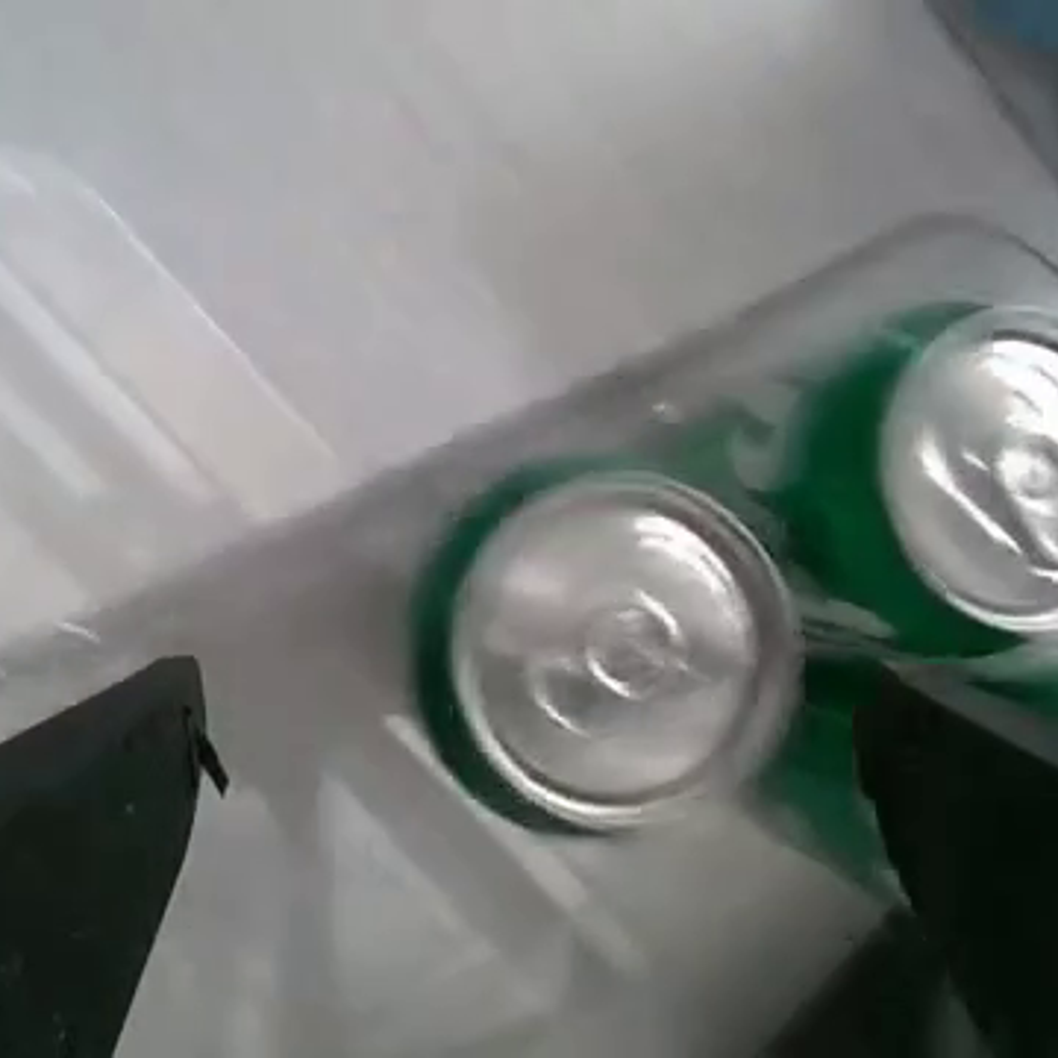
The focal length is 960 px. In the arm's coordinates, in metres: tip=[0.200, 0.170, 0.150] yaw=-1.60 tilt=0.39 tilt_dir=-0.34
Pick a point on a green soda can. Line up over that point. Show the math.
Green soda can: at (962, 498)
Spot straight below the gripper: (485, 655)
Error right in the picture ≈ 0.081 m
Error up in the picture ≈ 0.025 m
Picture right, in the arm's axes = (cos(yaw), sin(yaw)) = (cos(-1.60), sin(-1.60)) = (-0.029, -1.000)
Picture up, in the arm's axes = (-sin(yaw), cos(yaw)) = (1.000, -0.029)
Move = error right × picture right + error up × picture up = 0.081 × (-0.029, -1.000) + 0.025 × (1.000, -0.029) = (0.023, -0.082) m
Target = tip + move = (0.200, 0.170) + (0.023, -0.082) = (0.223, 0.088) m
Length of the move = √(0.023² + (-0.082)²) = 0.085 m
Lined up already (within 0.02 m)? 0.085 ≥ 0.02, so no
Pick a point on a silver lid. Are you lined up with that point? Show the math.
Silver lid: at (621, 636)
Spot straight below the gripper: (485, 655)
Error right in the picture ≈ 0.021 m
Error up in the picture ≈ 0.003 m
Picture right, in the arm's axes = (cos(yaw), sin(yaw)) = (cos(-1.60), sin(-1.60)) = (-0.029, -1.000)
Picture up, in the arm's axes = (-sin(yaw), cos(yaw)) = (1.000, -0.029)
Move = error right × picture right + error up × picture up = 0.021 × (-0.029, -1.000) + 0.003 × (1.000, -0.029) = (0.002, -0.021) m
Target = tip + move = (0.200, 0.170) + (0.002, -0.021) = (0.202, 0.149) m
Length of the move = √(0.002² + (-0.021)²) = 0.021 m
Lined up (within 0.02 m)? 0.021 ≥ 0.02, so no
